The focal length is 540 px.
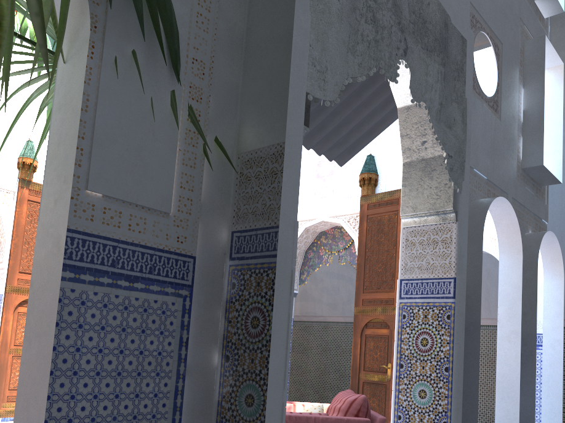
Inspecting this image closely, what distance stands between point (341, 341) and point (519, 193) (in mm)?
4791

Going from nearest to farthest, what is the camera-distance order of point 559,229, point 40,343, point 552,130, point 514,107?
1. point 40,343
2. point 514,107
3. point 552,130
4. point 559,229

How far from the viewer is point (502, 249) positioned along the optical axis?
11.4 ft

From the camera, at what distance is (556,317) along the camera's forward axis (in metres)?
4.02

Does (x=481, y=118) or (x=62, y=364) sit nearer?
(x=62, y=364)

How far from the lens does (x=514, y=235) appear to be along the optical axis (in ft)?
11.2

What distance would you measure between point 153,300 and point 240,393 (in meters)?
0.38

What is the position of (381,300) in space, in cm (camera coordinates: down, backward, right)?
(85, -506, 95)

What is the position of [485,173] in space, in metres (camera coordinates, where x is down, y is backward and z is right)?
(-0.23, -3.40, 1.27)

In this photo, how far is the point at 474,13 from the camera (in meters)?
3.48

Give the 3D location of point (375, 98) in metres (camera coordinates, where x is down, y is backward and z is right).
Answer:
(-0.62, -3.13, 0.52)

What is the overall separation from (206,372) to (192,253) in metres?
0.37

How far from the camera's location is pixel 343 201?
19.0ft

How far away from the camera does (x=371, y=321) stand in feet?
16.7

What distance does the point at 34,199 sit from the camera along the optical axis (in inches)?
232

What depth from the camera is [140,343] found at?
1437 mm

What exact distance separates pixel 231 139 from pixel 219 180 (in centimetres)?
15

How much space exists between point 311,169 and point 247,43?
14.2 ft

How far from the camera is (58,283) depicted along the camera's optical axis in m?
1.15

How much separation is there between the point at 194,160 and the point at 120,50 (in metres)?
0.35

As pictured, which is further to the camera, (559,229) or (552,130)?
(559,229)

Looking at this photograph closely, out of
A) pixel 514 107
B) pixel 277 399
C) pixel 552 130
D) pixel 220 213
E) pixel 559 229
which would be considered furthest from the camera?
pixel 559 229

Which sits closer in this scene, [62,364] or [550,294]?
[62,364]
